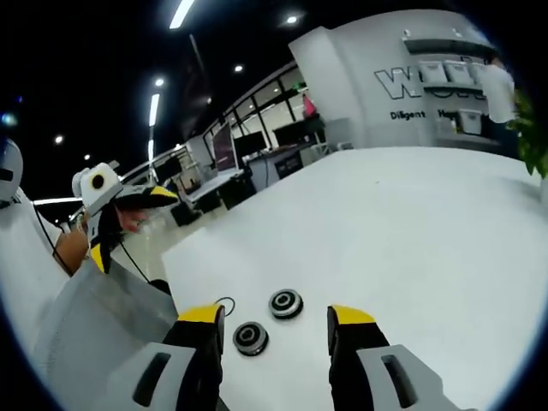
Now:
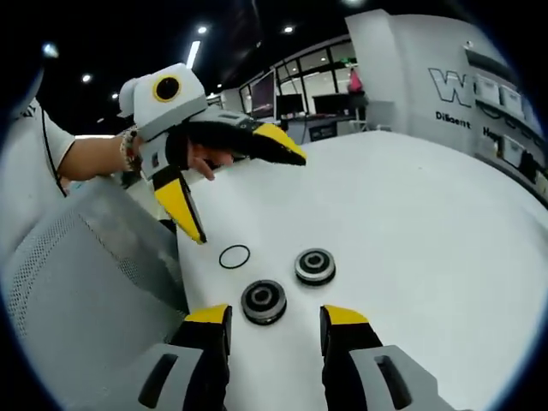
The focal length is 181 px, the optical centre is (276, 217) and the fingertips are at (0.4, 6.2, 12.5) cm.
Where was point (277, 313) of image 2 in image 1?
[262, 344]
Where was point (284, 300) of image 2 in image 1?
[265, 334]
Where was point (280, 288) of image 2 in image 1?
[260, 326]
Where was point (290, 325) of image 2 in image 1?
[274, 352]
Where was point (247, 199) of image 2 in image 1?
[224, 253]
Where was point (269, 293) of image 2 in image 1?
[252, 331]
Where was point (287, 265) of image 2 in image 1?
[263, 307]
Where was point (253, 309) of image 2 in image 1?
[243, 345]
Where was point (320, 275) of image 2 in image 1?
[290, 309]
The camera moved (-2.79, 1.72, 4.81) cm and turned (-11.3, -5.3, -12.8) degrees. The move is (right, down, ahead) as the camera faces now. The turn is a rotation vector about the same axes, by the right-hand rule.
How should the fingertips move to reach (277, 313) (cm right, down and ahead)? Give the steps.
In image 1: (262, 344)
Lens distortion: too large to triangulate
Depth by eye ≈ 14.0 cm
Right of the camera ≈ 0.1 cm
Down from the camera ≈ 8.2 cm
From the fingertips = (right, down, depth) - fingertips = (0.1, 8.2, 14.0) - (0.4, 6.2, 12.5) = (-0.3, 2.0, 1.5) cm
Would closing now pinch that exact spot? no
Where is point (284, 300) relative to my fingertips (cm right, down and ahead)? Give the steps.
In image 1: (265, 334)
Lens distortion: too large to triangulate
Depth by eye ≈ 14.8 cm
Right of the camera ≈ 0.7 cm
Down from the camera ≈ 7.2 cm
From the fingertips = (right, down, depth) - fingertips = (0.7, 7.2, 14.8) - (0.4, 6.2, 12.5) = (0.3, 1.0, 2.3) cm
Would closing now pinch that exact spot? no
